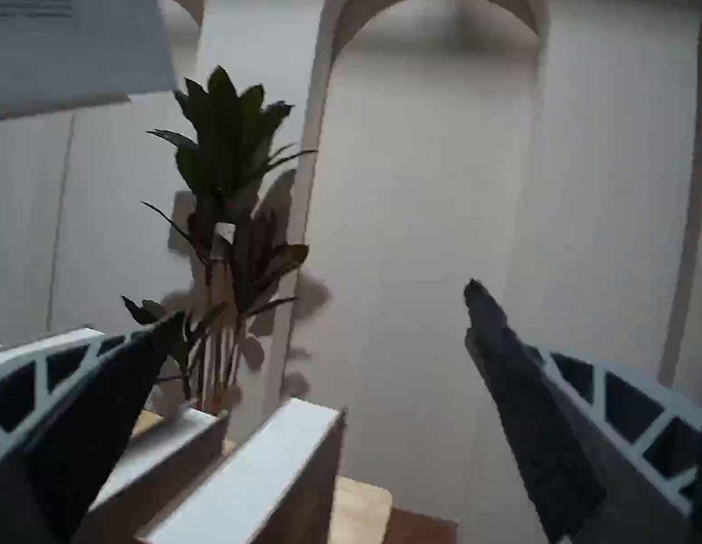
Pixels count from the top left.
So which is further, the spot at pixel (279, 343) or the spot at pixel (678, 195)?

The spot at pixel (279, 343)

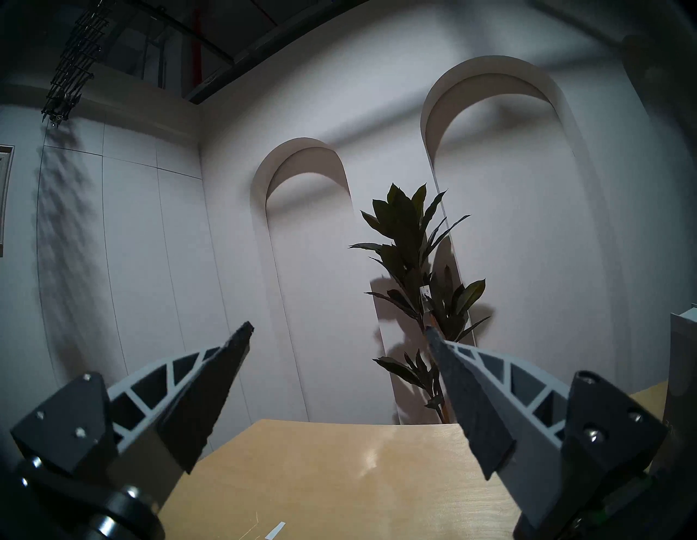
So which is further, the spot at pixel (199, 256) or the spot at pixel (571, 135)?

The spot at pixel (199, 256)

